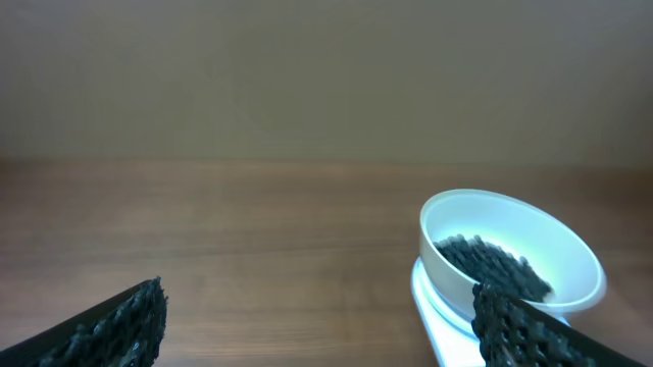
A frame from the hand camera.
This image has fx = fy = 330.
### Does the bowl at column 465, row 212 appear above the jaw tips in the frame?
yes

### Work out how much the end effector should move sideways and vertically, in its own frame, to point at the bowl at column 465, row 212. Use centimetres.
16.9 to the right, 13.7 down

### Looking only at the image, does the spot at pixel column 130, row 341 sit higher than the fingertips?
no

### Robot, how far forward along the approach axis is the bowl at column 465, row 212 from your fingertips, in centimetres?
27.8

